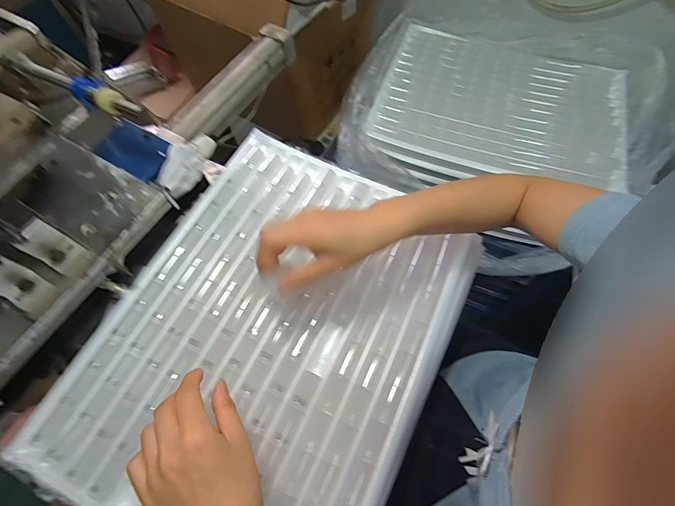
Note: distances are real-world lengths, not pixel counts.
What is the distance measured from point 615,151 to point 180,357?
764 mm

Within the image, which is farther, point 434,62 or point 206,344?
point 434,62

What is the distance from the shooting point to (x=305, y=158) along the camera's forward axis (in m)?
0.50

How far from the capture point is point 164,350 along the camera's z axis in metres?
0.38

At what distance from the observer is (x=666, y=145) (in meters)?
0.64

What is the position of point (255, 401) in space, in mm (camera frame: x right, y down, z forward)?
(-83, 151, 350)

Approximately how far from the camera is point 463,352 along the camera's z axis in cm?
50.7

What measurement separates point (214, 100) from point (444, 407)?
1.734 feet

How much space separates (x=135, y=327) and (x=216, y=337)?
93mm

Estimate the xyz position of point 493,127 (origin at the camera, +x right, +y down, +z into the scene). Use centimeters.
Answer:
(28.8, -23.1, 63.4)

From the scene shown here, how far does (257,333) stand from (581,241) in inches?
12.70

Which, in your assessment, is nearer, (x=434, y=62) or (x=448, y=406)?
(x=448, y=406)

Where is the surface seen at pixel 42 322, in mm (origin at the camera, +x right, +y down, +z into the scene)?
(-285, 67, 333)

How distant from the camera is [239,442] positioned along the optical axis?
0.26m

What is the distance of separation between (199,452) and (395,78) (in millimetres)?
694

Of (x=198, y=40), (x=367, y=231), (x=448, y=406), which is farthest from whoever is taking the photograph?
(x=198, y=40)

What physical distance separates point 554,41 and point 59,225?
910 millimetres

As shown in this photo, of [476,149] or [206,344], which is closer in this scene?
[206,344]

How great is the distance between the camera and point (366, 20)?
34.81 inches

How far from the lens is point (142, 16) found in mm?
1190

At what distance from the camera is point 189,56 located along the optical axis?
0.94 meters

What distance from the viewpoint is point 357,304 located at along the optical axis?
39.5 cm

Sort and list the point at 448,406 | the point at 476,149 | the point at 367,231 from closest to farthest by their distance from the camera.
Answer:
the point at 367,231, the point at 448,406, the point at 476,149
